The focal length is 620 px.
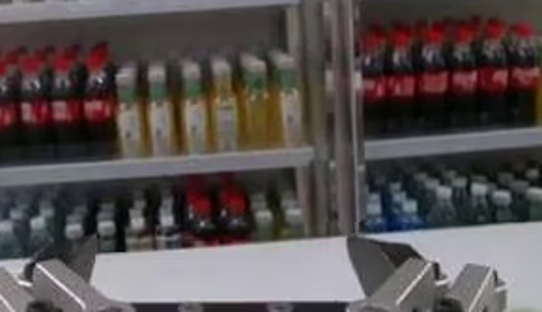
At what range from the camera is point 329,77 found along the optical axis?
4.182ft

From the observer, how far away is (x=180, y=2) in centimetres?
127.8

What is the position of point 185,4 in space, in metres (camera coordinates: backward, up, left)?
(-1.281, 0.322, 0.182)

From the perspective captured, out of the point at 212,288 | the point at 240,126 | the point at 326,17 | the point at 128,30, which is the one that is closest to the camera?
the point at 212,288

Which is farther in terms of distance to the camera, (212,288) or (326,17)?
(326,17)

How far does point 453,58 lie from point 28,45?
1.056 m

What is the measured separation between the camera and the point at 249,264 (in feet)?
2.051

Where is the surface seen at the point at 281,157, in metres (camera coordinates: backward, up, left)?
(-1.367, -0.002, -0.017)

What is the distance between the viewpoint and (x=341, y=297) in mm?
558

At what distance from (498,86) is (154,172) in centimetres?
78.7

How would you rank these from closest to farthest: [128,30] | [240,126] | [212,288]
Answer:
[212,288] → [240,126] → [128,30]

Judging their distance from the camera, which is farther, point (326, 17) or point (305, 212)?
point (305, 212)

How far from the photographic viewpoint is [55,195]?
5.035ft

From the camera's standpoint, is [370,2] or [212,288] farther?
[370,2]

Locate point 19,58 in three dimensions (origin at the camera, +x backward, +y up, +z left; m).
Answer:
(-1.400, 0.231, 0.603)

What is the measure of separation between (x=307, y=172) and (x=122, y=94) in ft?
1.687

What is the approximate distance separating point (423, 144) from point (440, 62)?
0.187 metres

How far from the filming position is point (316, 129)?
4.524ft

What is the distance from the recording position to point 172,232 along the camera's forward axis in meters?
1.380

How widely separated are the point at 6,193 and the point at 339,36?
0.936 m

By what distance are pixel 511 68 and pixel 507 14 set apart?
1.260 ft

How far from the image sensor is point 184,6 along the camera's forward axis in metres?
1.282

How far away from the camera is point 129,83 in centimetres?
131.3
